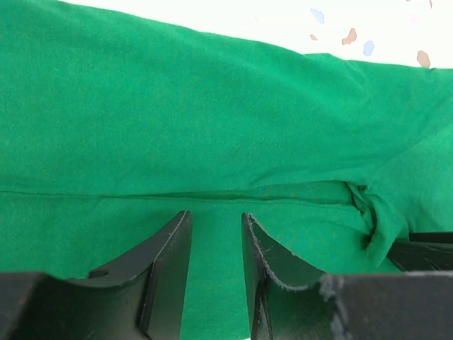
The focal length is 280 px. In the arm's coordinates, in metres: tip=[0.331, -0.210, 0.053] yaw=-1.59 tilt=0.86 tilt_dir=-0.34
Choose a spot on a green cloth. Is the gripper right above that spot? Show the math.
Green cloth: pixel (137, 120)
Going straight down, the gripper lands at: (198, 206)
Gap right in the image ≈ -0.038 m
Gap up in the image ≈ 0.053 m
Image right, in the arm's axes = (cos(yaw), sin(yaw)) = (cos(-1.59), sin(-1.59)) = (-0.019, -1.000)
Image up, in the arm's axes = (-sin(yaw), cos(yaw)) = (1.000, -0.019)
Move = gap right * image right + gap up * image up = -0.038 * (-0.019, -1.000) + 0.053 * (1.000, -0.019) = (0.054, 0.037) m
New position = tip + move = (0.331, -0.210) + (0.054, 0.037) = (0.385, -0.173) m
Distance to move = sqrt(0.054^2 + 0.037^2) = 0.065 m
Lined up (within 0.02 m)? 0.065 >= 0.02, so no
